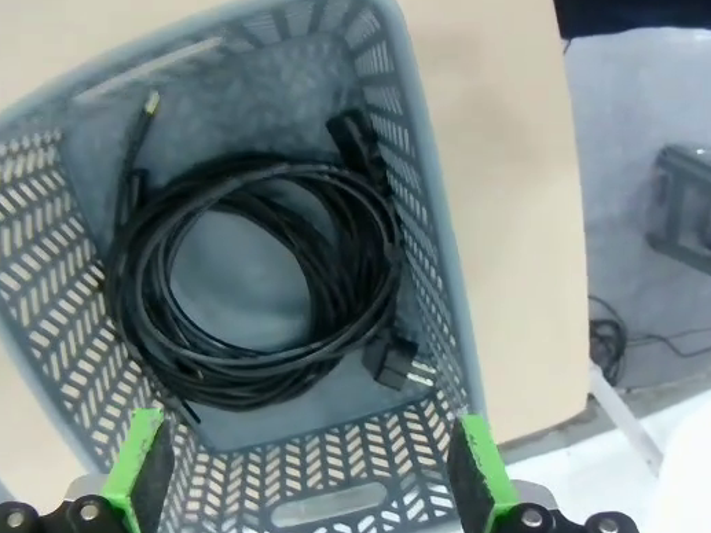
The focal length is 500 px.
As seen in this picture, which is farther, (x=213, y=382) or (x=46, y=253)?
(x=213, y=382)

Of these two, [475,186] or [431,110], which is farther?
[475,186]

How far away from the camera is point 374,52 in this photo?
0.215 metres

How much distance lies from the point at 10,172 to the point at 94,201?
3.03 inches

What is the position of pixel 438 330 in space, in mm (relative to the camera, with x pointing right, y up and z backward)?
(48, -37, -290)

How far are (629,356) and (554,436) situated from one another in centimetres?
36.6

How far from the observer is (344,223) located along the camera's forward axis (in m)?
0.312

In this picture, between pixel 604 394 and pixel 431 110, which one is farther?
pixel 604 394

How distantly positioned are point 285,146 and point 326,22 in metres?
0.085

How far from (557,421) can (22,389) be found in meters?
0.480

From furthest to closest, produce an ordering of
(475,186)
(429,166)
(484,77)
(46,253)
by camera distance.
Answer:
(475,186)
(484,77)
(46,253)
(429,166)

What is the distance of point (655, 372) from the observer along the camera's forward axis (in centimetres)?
150.2

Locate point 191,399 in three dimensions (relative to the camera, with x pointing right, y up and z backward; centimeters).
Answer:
(-12.0, -9.5, -34.2)

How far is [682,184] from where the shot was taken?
116.0cm

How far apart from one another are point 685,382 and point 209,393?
1.814m

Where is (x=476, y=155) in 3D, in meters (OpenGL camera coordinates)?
(0.079, 0.074, -0.319)

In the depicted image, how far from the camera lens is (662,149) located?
1.197 metres

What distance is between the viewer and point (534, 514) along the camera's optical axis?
8.9cm

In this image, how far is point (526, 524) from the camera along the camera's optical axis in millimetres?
86

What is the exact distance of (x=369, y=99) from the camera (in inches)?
10.69

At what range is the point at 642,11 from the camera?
58.5cm

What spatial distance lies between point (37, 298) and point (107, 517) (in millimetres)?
199

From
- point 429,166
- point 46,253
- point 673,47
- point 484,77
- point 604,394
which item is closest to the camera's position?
point 429,166
